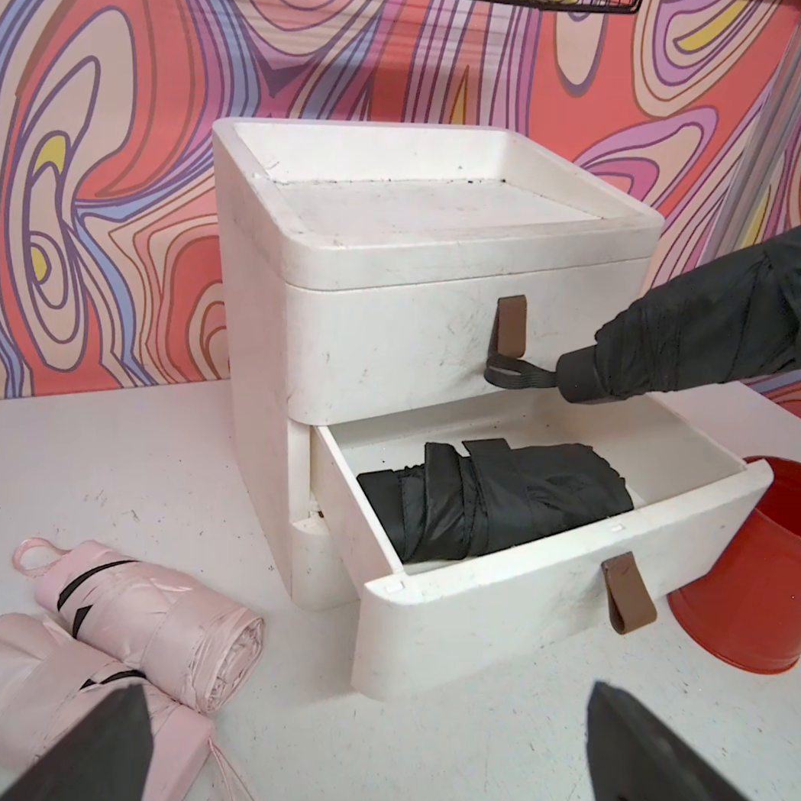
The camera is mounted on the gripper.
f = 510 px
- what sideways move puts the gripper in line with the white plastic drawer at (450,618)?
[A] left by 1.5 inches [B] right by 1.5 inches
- B
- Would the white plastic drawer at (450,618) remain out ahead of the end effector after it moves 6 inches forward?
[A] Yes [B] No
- B
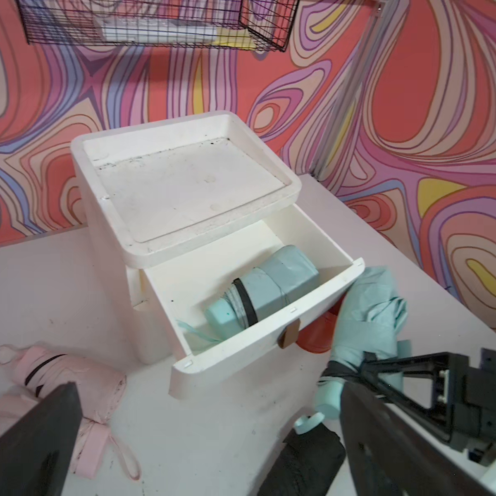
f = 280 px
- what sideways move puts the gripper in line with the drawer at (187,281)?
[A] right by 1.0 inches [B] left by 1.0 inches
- B
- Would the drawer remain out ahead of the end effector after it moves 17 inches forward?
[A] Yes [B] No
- B
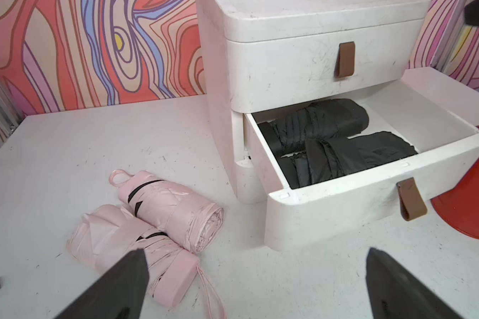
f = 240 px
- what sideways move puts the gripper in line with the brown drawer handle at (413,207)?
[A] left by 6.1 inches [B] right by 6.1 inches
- B
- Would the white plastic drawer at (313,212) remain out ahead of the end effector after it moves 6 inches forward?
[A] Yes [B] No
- B
